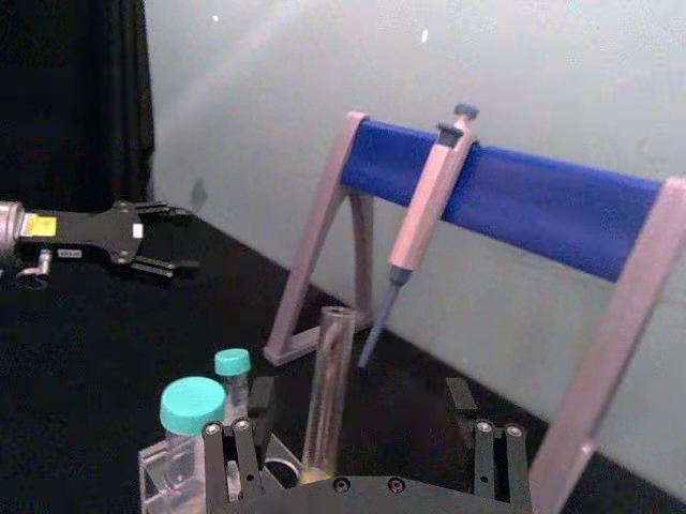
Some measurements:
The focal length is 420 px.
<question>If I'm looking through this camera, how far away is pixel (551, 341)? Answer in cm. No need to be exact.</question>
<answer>43 cm</answer>
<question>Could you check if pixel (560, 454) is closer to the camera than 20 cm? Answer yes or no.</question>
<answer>no</answer>
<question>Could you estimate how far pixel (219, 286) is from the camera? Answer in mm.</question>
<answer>614 mm</answer>
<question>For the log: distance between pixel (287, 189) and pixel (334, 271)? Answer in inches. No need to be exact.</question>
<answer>6 in</answer>
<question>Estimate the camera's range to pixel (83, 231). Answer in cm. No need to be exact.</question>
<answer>38 cm</answer>
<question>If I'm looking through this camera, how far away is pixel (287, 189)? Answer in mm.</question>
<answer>676 mm</answer>
